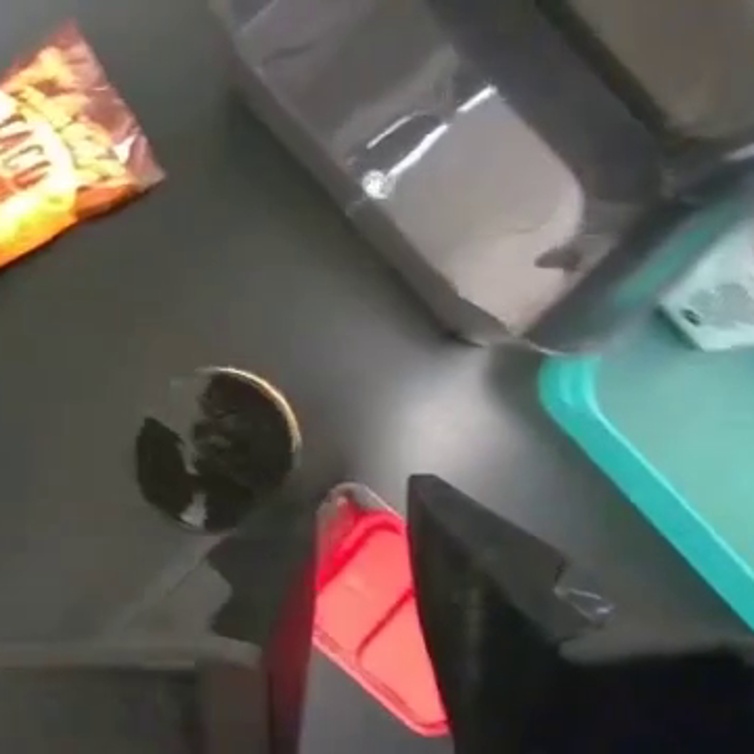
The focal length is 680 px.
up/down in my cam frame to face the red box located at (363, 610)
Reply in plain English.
To aim directly at the red box located at (363, 610), the end effector must shift, in its own camera frame, down.
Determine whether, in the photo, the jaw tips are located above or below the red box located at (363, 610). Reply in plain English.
In the photo, the jaw tips are above the red box located at (363, 610).
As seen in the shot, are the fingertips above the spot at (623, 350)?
No.
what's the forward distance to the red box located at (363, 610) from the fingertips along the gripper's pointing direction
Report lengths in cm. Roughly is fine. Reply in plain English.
Moving straight along its axis, the tool tip reaches the level of the red box located at (363, 610) after 8 cm.
